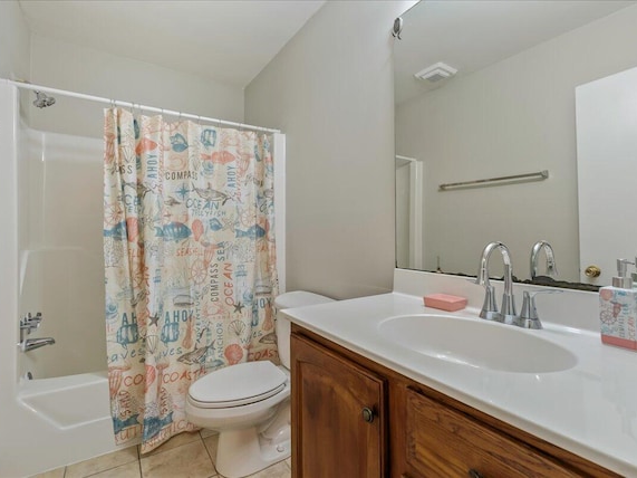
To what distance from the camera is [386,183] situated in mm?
1374

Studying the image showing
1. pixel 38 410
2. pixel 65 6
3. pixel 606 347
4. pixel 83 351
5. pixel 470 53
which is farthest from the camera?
pixel 83 351

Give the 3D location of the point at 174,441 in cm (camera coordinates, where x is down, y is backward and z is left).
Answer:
(108, -163, 77)

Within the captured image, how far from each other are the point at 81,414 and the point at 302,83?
2151 millimetres

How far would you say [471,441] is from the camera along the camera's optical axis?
0.52m

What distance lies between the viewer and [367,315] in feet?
3.22

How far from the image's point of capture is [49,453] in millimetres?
1389

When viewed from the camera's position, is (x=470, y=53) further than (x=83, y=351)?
No

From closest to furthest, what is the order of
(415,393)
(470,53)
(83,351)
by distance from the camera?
(415,393), (470,53), (83,351)

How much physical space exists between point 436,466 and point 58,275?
2378 mm

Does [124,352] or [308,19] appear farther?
[308,19]

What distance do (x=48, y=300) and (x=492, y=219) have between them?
2.50m

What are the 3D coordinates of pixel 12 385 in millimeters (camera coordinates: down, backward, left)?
(655, -1331, 1366)

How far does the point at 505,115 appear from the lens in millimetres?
1002

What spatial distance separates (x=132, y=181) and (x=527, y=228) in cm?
170

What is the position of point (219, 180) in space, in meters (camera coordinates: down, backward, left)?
(-0.35, -1.83, 0.59)

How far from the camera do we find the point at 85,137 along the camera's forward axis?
6.77 ft

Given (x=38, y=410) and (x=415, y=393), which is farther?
(x=38, y=410)

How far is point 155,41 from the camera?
203 centimetres

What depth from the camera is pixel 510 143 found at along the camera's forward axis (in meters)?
0.99

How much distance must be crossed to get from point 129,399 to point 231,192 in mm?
1227

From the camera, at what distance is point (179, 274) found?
1.69 meters

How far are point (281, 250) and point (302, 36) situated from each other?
1.34 metres
